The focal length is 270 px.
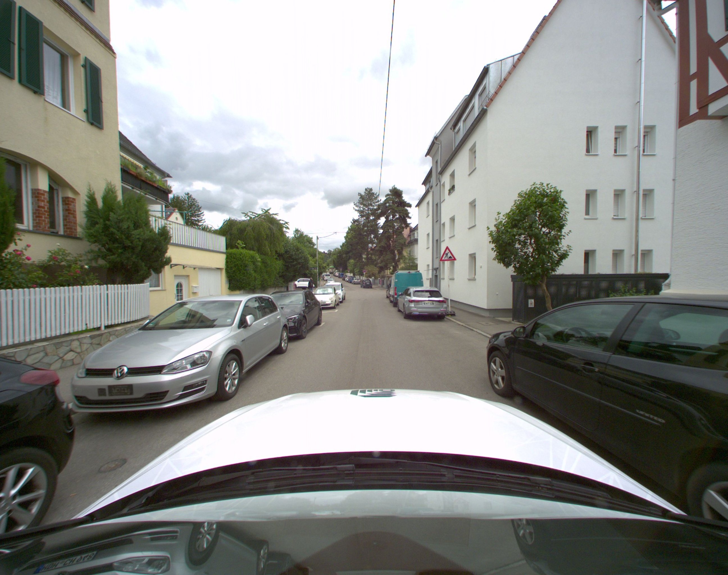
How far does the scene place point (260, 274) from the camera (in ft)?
57.5

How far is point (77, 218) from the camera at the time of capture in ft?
23.9

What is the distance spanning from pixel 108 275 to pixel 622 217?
1947 centimetres

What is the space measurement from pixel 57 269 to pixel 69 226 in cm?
126

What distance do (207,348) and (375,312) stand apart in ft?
38.2

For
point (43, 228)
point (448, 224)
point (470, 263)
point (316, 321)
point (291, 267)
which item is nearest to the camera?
point (43, 228)

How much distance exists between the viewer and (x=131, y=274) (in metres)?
7.59

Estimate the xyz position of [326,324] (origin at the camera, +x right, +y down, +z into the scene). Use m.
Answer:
(-1.72, 1.55, 11.03)

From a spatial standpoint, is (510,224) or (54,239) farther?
(510,224)

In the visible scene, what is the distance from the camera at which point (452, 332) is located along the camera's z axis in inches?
359

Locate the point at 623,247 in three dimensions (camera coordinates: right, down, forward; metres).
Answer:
(11.61, -1.72, 12.42)

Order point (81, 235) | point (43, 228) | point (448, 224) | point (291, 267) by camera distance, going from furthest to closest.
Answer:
point (291, 267), point (448, 224), point (81, 235), point (43, 228)

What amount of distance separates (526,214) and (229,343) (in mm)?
9626

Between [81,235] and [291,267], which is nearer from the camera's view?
[81,235]

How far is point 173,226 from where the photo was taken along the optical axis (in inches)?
446

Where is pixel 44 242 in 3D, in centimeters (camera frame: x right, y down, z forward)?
(-769, -101, 645)

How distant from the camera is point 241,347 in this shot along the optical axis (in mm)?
4276

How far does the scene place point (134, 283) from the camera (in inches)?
306

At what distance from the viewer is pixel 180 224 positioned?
11943 mm

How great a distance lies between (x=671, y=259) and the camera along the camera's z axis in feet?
16.8

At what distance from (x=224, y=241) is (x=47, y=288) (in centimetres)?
1104

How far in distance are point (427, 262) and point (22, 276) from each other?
910 inches

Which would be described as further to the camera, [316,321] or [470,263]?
[470,263]
